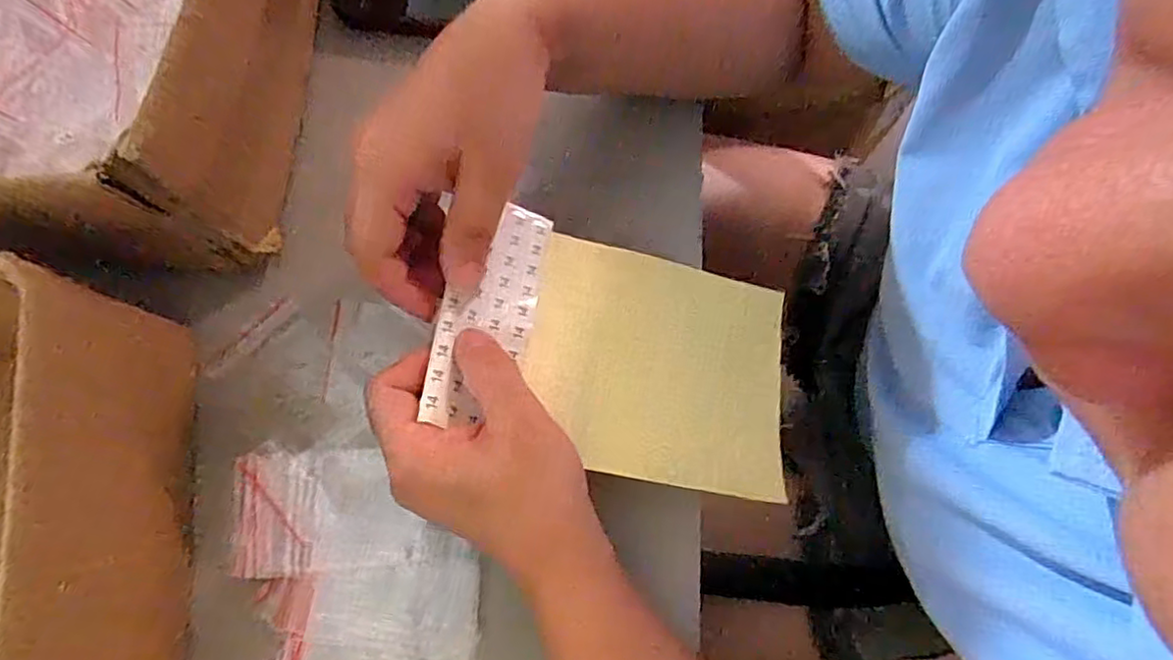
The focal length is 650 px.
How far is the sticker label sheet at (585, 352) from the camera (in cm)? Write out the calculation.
Edge pixels: (442, 301), (781, 415)
Real size ~ 18.3 cm
Apparent size = sqrt((781 - 442)**2 + (415 - 301)**2) = 358 px
Depth = focal length * real size / apparent size = 650 * 18.3 / 358 = 33.2 cm
